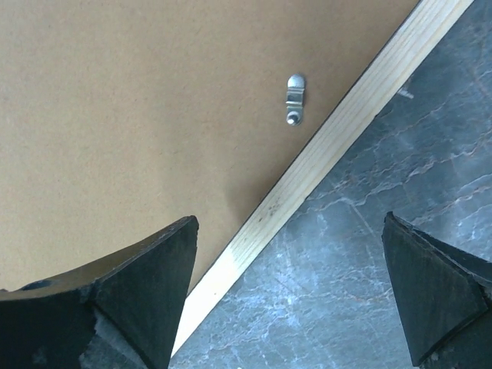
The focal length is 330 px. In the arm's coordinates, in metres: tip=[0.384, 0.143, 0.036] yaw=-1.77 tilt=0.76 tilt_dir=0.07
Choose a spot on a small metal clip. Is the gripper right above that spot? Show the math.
Small metal clip: at (297, 100)
Going straight down, the gripper lands at: (302, 209)
Gap right in the picture ≈ -0.001 m
Gap up in the picture ≈ 0.055 m
Picture right, in the arm's axes = (cos(yaw), sin(yaw)) = (cos(-1.77), sin(-1.77)) = (-0.198, -0.980)
Picture up, in the arm's axes = (-sin(yaw), cos(yaw)) = (0.980, -0.198)
Move = gap right × picture right + gap up × picture up = -0.001 × (-0.198, -0.980) + 0.055 × (0.980, -0.198) = (0.054, -0.010) m
Goal = tip + move = (0.384, 0.143) + (0.054, -0.010) = (0.438, 0.133) m
Length of the move = √(0.054² + (-0.010)²) = 0.055 m
Lined up (within 0.02 m)? 0.055 ≥ 0.02, so no
